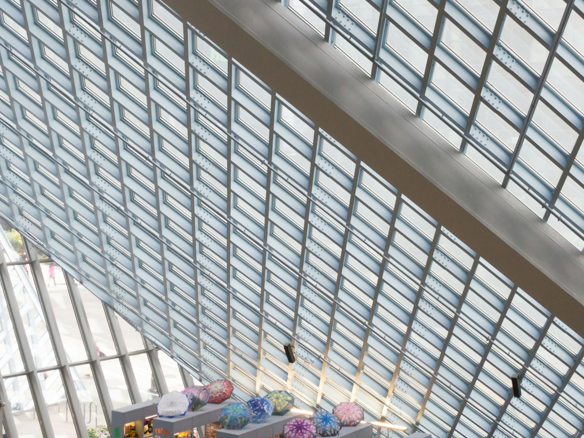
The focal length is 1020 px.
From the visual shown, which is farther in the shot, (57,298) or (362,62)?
(57,298)

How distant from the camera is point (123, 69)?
25965mm

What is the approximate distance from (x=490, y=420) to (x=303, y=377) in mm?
7516

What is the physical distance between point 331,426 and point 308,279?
15.6 ft

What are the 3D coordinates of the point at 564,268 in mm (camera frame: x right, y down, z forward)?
(5605, 1013, 20683)

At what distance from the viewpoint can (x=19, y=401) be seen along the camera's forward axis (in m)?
35.1

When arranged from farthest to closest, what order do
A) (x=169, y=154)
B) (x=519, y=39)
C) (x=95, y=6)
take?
(x=169, y=154) → (x=95, y=6) → (x=519, y=39)

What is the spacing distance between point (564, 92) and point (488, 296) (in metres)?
8.67

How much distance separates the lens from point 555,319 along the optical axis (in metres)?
24.9

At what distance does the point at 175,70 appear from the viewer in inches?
972

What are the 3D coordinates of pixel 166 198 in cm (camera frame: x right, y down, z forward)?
(-379, -64, 3089)

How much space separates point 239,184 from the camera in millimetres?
27992

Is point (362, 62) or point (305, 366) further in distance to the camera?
point (305, 366)

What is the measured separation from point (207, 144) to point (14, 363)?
13054 mm

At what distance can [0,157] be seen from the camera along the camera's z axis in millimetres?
34114

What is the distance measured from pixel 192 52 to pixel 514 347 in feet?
38.1

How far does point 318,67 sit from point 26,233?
71.7 feet

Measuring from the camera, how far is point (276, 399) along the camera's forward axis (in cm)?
3340

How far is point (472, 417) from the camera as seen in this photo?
31.7 m

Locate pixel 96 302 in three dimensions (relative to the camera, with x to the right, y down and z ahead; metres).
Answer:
(-7.50, 3.18, 39.43)

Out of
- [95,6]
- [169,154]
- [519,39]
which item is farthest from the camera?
[169,154]

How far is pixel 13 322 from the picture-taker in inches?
1423

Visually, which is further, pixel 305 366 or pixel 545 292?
pixel 305 366
